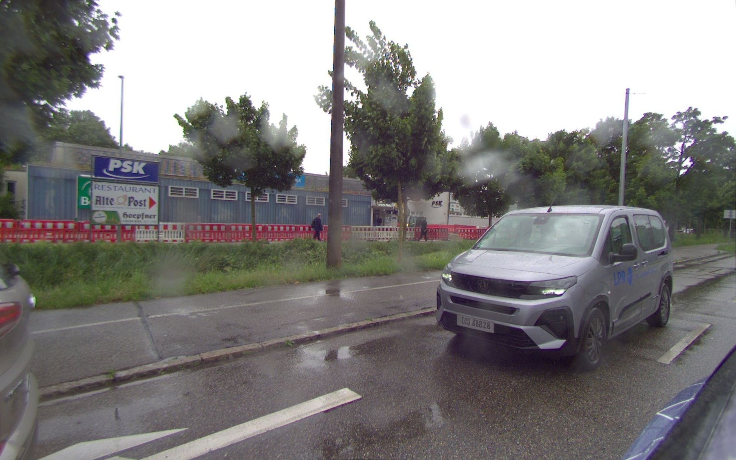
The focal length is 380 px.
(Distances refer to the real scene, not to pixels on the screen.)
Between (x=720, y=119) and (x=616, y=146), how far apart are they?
1197 centimetres

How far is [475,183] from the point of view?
28.3 metres

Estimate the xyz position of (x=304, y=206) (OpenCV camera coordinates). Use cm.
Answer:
(-564, -182, 3663)

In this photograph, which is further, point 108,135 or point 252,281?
point 108,135

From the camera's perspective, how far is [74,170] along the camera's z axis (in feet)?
81.5

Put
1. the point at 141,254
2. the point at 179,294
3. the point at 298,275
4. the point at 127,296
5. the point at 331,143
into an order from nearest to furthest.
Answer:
the point at 127,296
the point at 179,294
the point at 298,275
the point at 331,143
the point at 141,254

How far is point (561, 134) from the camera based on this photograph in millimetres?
35061

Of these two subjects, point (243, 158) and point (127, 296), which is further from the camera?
point (243, 158)

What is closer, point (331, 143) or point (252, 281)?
point (252, 281)

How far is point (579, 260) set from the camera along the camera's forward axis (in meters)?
4.07

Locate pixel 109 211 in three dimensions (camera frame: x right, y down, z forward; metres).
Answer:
(-9.03, -0.49, 13.55)

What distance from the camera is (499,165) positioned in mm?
16625

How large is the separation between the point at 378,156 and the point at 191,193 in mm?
23499

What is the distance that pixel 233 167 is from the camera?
51.3 ft

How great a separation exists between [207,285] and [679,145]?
1775 inches

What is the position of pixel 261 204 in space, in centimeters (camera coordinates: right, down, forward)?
(-901, -178, 3371)

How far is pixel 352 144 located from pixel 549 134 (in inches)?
1213

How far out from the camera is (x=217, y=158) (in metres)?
15.5

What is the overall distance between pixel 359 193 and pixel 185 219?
18.6 m

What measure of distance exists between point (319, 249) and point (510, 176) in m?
9.20

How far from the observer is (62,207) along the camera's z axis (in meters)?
24.5

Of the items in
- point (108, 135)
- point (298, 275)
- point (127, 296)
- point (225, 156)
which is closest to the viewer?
point (127, 296)

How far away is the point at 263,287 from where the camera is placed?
8185 mm
